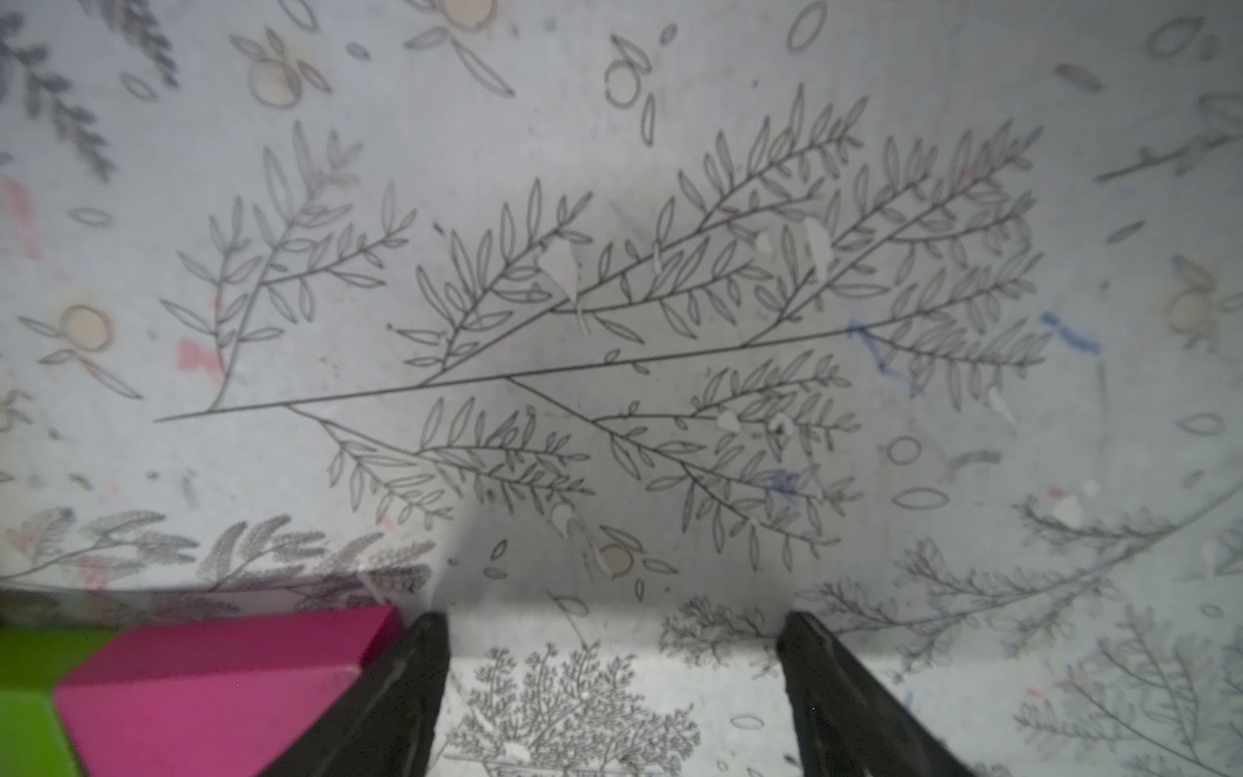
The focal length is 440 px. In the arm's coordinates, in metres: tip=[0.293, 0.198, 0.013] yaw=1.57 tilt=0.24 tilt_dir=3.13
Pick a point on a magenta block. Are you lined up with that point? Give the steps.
Magenta block: at (222, 672)
Going straight down, the gripper lands at: (618, 630)
Gap right in the picture ≈ -0.076 m
Gap up in the picture ≈ 0.002 m
Picture right, in the arm's axes = (cos(yaw), sin(yaw)) = (cos(1.57), sin(1.57)) = (0.001, 1.000)
Picture up, in the arm's axes = (-sin(yaw), cos(yaw)) = (-1.000, 0.001)
Move = gap right · picture right + gap up · picture up = -0.076 · (0.001, 1.000) + 0.002 · (-1.000, 0.001) = (-0.002, -0.076) m
New position = tip + move = (0.293, 0.198) + (-0.002, -0.076) = (0.291, 0.122) m
Length of the move = √((-0.002)² + (-0.076)²) = 0.076 m
Lined up (within 0.02 m)? 0.076 ≥ 0.02, so no
